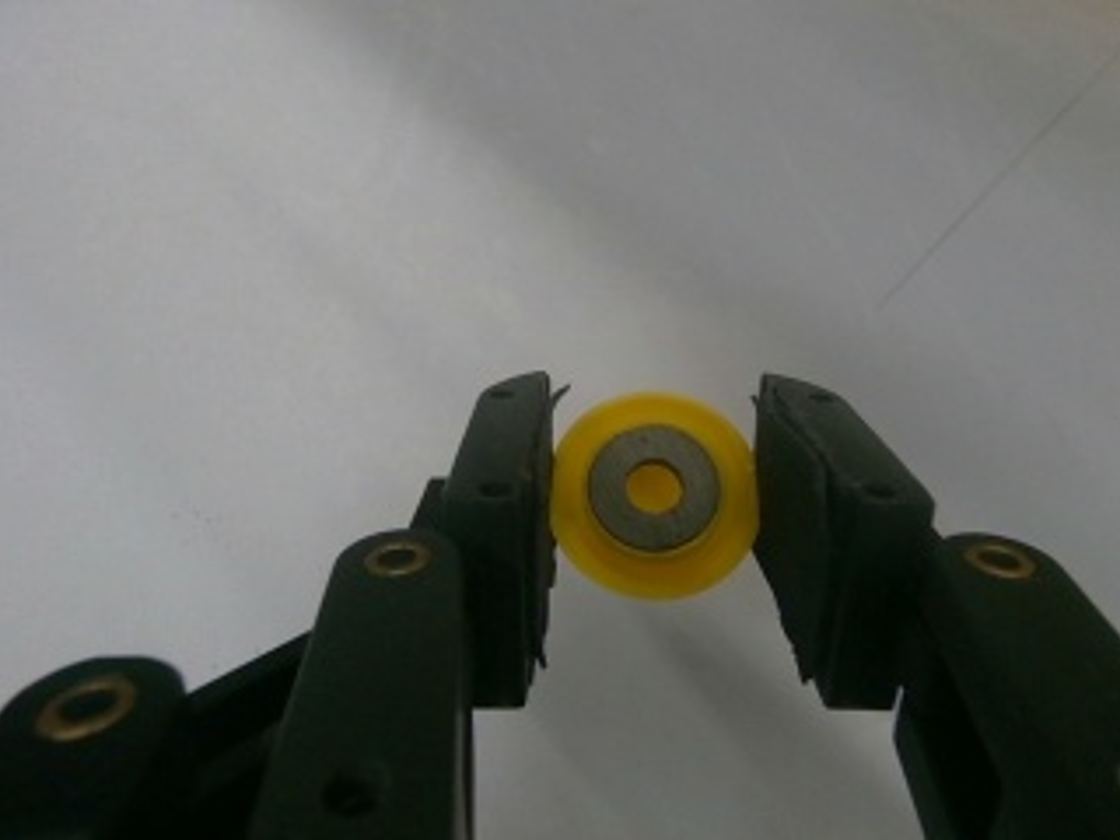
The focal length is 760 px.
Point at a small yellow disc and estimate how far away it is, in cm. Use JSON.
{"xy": [652, 505], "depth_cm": 9.5}
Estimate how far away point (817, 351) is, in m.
0.156
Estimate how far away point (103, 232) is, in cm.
17.8
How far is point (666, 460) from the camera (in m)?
0.094
